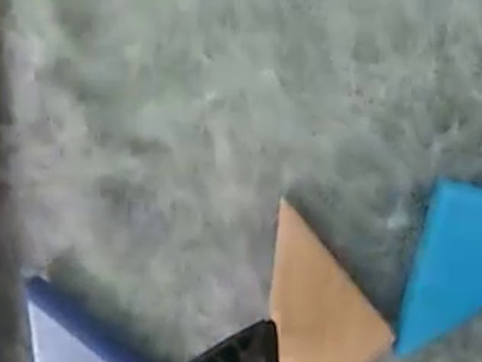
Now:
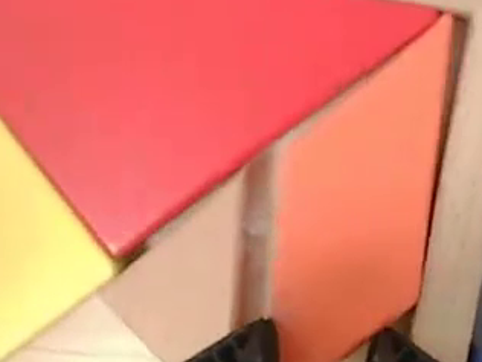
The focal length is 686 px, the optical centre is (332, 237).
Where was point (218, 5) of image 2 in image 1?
out of view
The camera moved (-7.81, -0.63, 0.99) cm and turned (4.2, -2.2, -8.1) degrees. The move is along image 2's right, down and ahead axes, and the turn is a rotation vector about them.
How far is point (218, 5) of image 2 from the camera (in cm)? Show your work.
Same point in image 1: out of view, so can't triangulate
Depth by eye ~ 11.2 cm
